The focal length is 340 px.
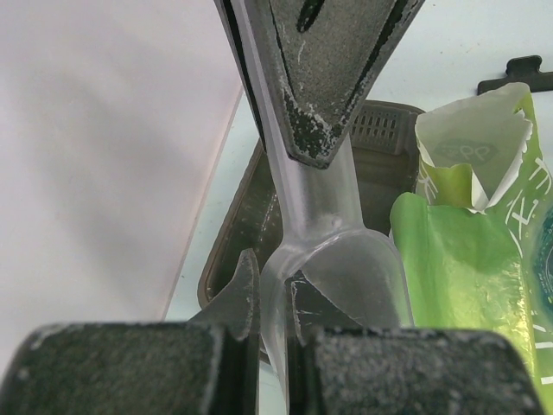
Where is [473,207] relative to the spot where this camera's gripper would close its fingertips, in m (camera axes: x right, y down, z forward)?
(0.118, -0.020, 0.050)

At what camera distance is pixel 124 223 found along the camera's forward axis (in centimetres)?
50.5

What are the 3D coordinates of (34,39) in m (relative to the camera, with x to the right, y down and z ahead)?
(-0.278, -0.194, 0.381)

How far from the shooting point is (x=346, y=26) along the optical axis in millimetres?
85

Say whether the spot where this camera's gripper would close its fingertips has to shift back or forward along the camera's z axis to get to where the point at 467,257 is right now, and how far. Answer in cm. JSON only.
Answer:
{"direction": "forward", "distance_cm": 4.5}

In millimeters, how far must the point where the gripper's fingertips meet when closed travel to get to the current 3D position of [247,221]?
358

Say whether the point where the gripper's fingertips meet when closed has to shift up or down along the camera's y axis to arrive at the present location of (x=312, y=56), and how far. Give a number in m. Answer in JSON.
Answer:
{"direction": "up", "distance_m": 0.057}

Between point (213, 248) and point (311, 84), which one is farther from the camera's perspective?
point (213, 248)

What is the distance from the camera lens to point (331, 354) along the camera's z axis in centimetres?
3.2

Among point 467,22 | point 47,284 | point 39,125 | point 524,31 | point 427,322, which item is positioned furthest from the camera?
point 467,22

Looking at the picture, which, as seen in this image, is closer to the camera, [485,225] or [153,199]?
[485,225]

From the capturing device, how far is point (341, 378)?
1.22 inches

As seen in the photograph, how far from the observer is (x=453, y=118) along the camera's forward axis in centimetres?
22.2

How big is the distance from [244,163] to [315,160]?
0.529 m

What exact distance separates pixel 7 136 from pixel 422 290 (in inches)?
17.33

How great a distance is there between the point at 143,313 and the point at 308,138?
0.550 m

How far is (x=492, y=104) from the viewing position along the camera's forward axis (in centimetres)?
20.3

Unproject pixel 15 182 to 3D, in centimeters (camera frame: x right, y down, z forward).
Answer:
(-30.1, -3.1, 38.1)

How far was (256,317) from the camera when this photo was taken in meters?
0.080

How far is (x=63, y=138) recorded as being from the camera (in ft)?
1.372

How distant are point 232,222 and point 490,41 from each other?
1.469 ft

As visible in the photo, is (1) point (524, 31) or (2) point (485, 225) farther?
(1) point (524, 31)

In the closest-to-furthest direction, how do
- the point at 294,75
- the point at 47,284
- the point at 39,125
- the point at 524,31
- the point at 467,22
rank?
the point at 294,75 < the point at 39,125 < the point at 47,284 < the point at 524,31 < the point at 467,22

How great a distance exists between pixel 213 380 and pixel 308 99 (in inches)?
2.86

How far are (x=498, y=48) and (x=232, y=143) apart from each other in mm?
446

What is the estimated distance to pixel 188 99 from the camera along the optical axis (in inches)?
22.84

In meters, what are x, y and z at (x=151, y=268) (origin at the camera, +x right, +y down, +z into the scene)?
(-0.212, 0.096, 0.557)
